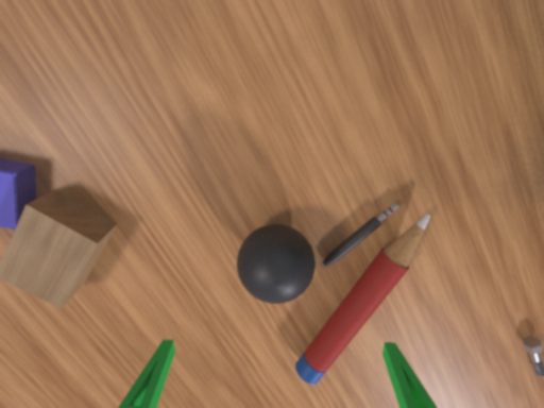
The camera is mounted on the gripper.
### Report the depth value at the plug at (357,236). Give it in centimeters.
20.3 cm

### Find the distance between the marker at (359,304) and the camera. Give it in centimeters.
20.7 cm

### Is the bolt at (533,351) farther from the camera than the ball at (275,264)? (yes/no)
Yes

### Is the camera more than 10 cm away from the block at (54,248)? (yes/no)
Yes

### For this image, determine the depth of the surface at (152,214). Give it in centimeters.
20.7 cm

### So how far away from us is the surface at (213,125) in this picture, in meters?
0.188 m

